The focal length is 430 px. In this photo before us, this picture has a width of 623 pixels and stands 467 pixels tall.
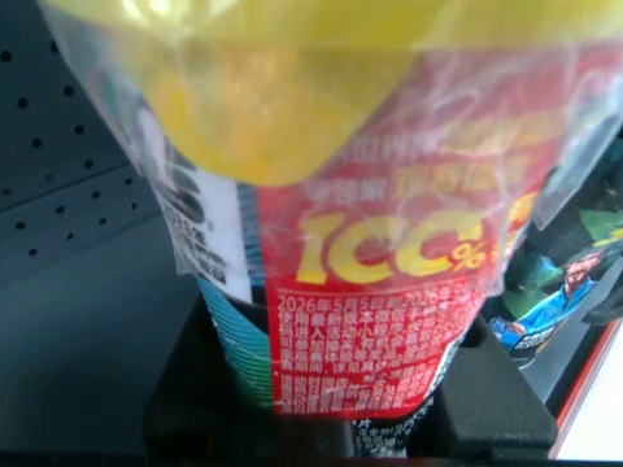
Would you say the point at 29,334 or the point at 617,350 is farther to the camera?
the point at 617,350

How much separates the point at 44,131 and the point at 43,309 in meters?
0.11

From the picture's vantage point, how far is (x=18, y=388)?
0.23 metres

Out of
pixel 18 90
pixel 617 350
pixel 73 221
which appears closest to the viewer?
pixel 18 90

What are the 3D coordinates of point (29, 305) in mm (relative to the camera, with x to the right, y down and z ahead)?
(-181, 46, 263)

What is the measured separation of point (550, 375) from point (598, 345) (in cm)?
6.0

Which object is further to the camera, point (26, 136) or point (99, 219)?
point (99, 219)

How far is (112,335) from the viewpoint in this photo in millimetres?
261

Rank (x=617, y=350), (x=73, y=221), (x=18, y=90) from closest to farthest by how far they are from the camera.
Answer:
(x=18, y=90), (x=73, y=221), (x=617, y=350)

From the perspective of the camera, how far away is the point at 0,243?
25.1 centimetres

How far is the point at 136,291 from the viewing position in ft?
0.94

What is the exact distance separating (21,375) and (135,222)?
0.433 feet

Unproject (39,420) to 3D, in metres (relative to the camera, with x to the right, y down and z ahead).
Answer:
(-0.146, 0.101, 0.219)

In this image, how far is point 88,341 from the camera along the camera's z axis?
25.5 centimetres

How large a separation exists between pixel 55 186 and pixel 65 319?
0.09 metres

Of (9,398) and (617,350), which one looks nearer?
(9,398)

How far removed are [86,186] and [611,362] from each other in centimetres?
41.6

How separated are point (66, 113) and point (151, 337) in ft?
0.47

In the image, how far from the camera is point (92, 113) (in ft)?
0.82

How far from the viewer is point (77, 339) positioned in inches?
10.00

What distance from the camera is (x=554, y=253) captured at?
0.705ft

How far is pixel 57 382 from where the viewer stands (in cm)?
23.4

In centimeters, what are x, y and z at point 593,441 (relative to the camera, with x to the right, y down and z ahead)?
(18.2, 13.4, 28.1)
